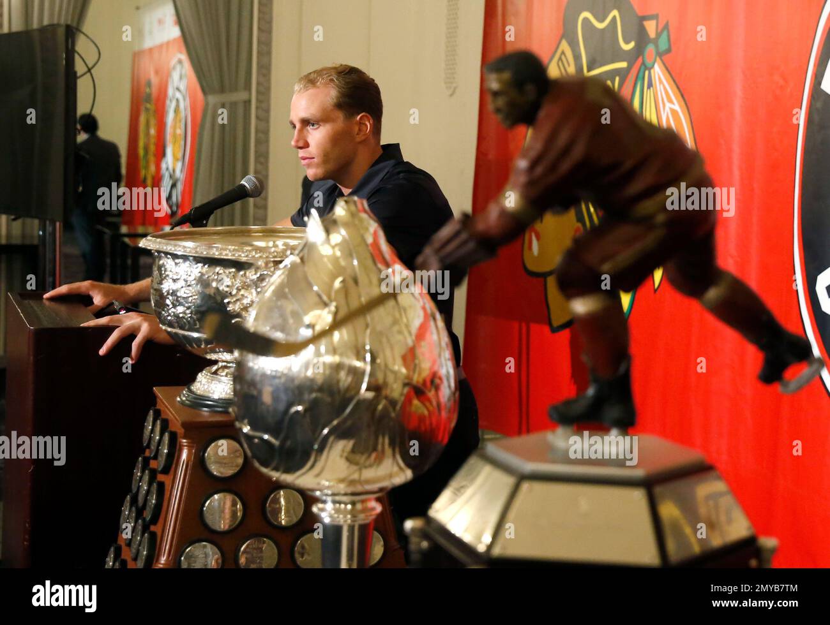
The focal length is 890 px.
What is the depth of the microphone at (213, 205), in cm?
150.4
